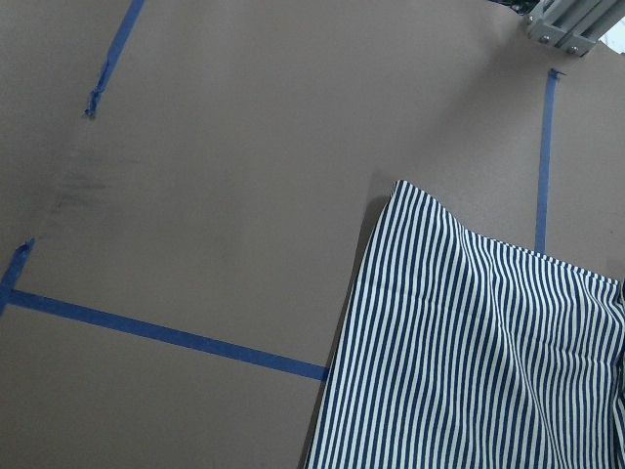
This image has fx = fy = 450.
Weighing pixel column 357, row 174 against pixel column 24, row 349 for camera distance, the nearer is pixel column 24, row 349.
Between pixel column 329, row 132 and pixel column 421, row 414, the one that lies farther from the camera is pixel column 329, row 132.
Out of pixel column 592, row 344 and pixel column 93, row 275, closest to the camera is pixel column 93, row 275.
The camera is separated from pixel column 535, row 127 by 17.4 inches.
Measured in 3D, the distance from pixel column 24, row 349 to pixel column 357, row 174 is 11.0 inches.
